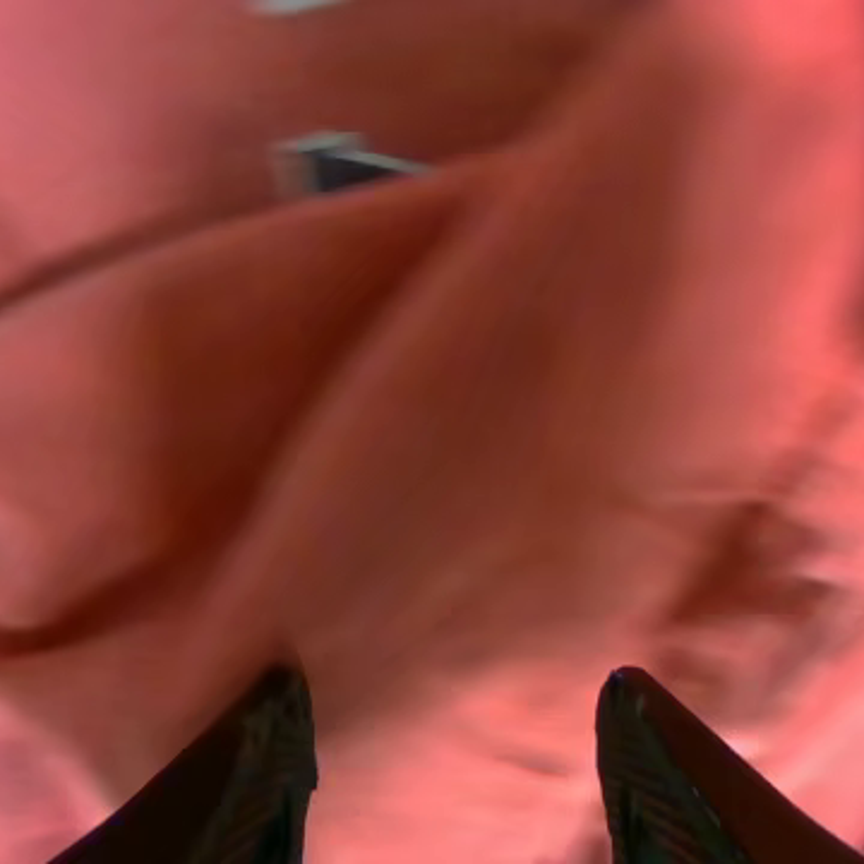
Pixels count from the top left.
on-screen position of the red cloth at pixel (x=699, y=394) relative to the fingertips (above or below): Above.
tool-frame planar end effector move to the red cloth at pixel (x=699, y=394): Right: 1.4 inches and up: 1.1 inches.
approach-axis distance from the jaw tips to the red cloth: 1.4 inches.
